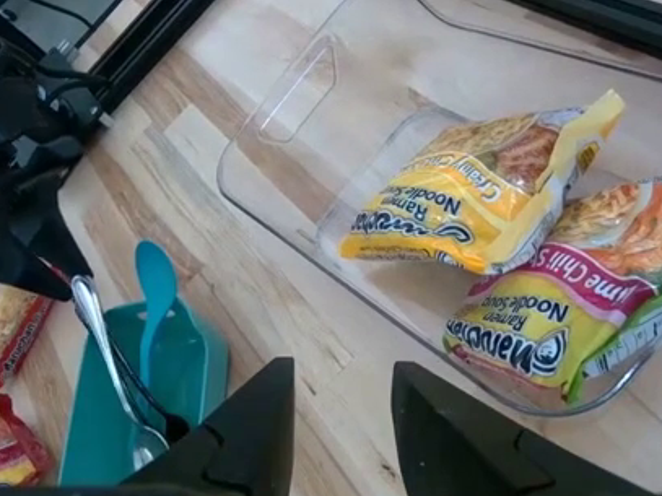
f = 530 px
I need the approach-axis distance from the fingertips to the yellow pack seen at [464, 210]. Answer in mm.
I'd say 171 mm.
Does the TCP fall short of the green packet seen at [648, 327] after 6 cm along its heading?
Yes
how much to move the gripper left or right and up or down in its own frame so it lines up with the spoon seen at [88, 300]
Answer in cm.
Aligning the claw with the spoon seen at [88, 300] in the end effector's frame takes 16.5 cm to the left and 8.8 cm down.
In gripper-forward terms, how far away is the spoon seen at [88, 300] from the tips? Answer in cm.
26.8 cm along the approach axis.
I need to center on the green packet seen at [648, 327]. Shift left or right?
Right, judging by the image.
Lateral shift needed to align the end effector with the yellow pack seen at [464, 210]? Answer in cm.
I'd say 7.5 cm to the right.
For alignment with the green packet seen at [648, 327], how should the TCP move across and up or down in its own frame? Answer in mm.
The gripper should go 119 mm to the right and 25 mm down.
